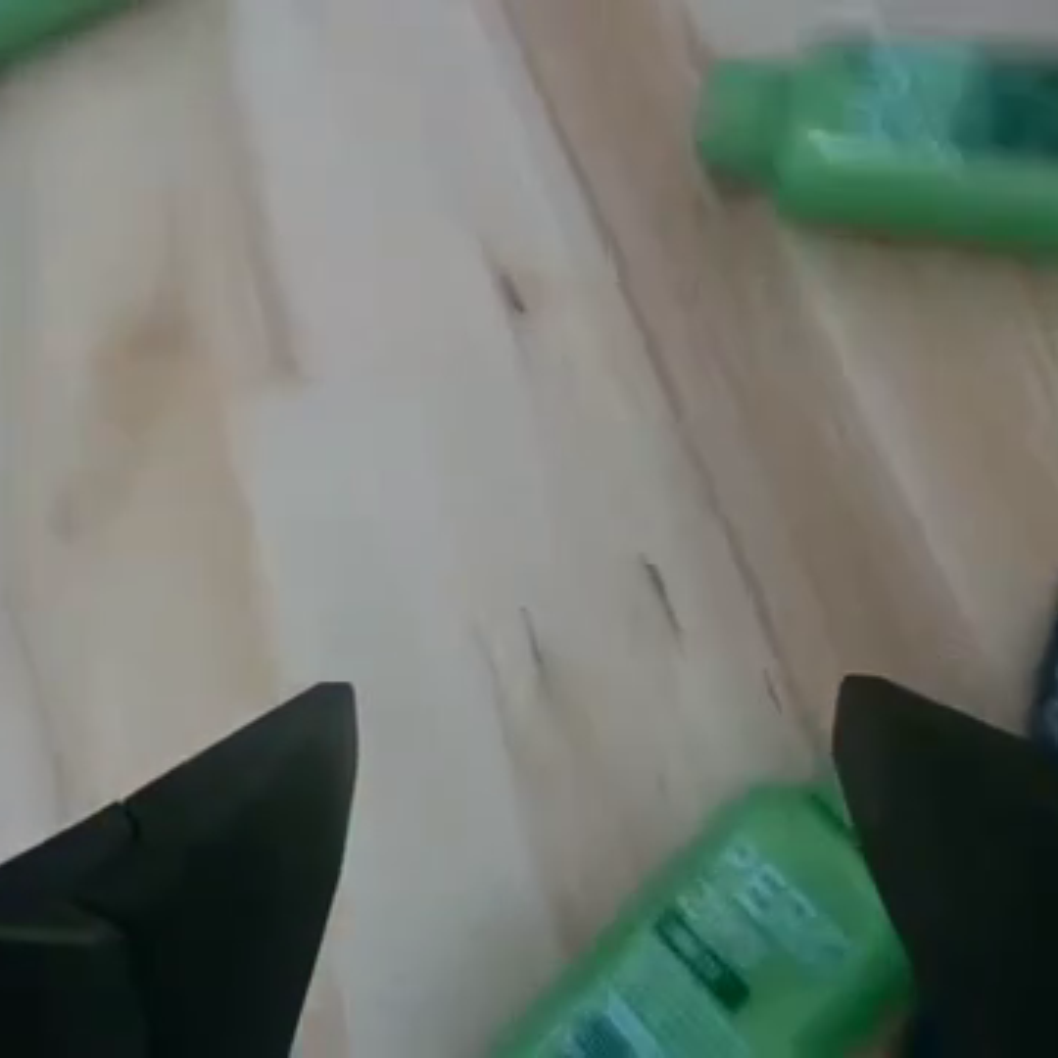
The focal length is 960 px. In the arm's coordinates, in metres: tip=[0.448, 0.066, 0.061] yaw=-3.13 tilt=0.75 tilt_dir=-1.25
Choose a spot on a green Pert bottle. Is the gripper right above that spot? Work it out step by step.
Green Pert bottle: at (1053, 151)
Where the gripper would land: (687, 776)
Gap right in the picture: about 0.075 m
Gap up in the picture: about 0.105 m
Picture right, in the arm's axes = (cos(yaw), sin(yaw)) = (cos(-3.13), sin(-3.13)) = (-1.000, -0.012)
Picture up, in the arm's axes = (-sin(yaw), cos(yaw)) = (0.012, -1.000)
Move = gap right * picture right + gap up * picture up = 0.075 * (-1.000, -0.012) + 0.105 * (0.012, -1.000) = (-0.074, -0.106) m
Target = tip + move = (0.448, 0.066) + (-0.074, -0.106) = (0.374, -0.040) m
Length of the move = sqrt((-0.074)^2 + (-0.106)^2) = 0.129 m
Lined up (within 0.02 m)? 0.129 >= 0.02, so no
